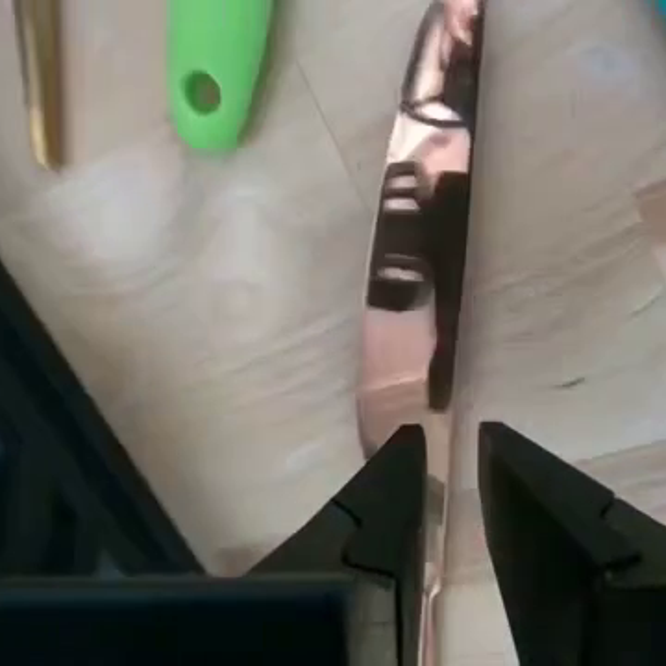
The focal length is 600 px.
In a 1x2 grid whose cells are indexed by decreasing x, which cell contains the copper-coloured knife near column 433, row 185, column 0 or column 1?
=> column 0
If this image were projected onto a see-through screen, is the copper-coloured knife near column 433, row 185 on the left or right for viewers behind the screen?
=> left
